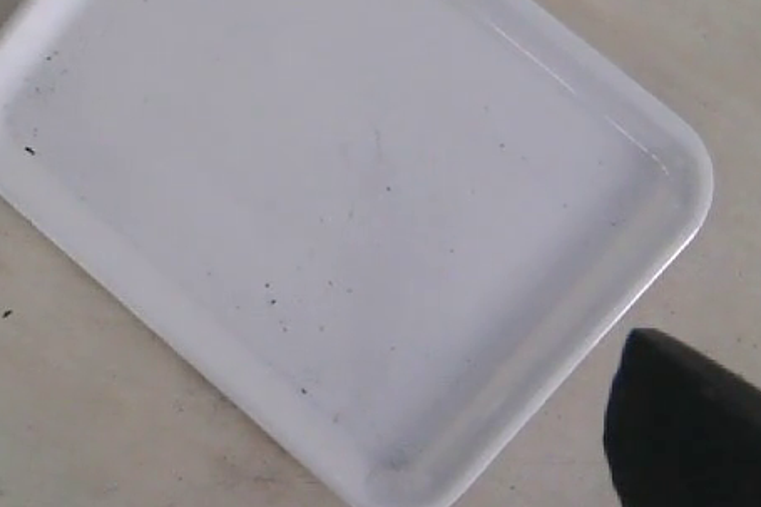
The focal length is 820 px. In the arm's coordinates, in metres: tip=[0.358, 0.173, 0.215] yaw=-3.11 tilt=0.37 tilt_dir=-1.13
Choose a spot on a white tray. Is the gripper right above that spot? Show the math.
White tray: at (357, 178)
Spot straight below the gripper: (347, 238)
Error right in the image ≈ 0.003 m
Error up in the image ≈ 0.025 m
Image right, in the arm's axes = (cos(yaw), sin(yaw)) = (cos(-3.11), sin(-3.11)) = (-1.000, -0.032)
Image up, in the arm's axes = (-sin(yaw), cos(yaw)) = (0.032, -1.000)
Move = error right × image right + error up × image up = 0.003 × (-1.000, -0.032) + 0.025 × (0.032, -1.000) = (-0.002, -0.025) m
New position = tip + move = (0.358, 0.173) + (-0.002, -0.025) = (0.356, 0.148) m
Distance to move = √((-0.002)² + (-0.025)²) = 0.025 m
Lined up (within 0.02 m)? 0.025 ≥ 0.02, so no
